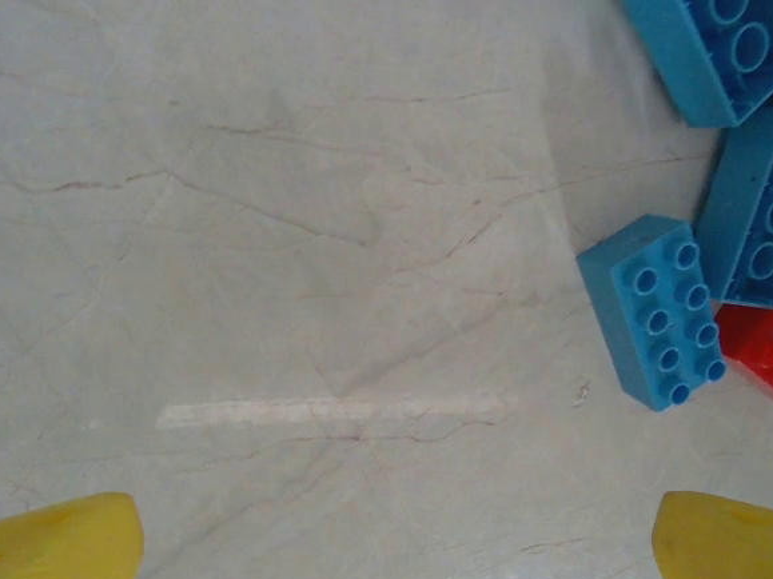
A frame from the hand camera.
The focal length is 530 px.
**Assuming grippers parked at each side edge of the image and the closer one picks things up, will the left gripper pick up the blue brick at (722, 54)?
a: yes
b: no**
b

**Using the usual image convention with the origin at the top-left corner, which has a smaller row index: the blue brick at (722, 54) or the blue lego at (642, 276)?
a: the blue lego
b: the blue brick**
b

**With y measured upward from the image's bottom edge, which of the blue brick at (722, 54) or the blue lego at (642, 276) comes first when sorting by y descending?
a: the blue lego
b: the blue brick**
b

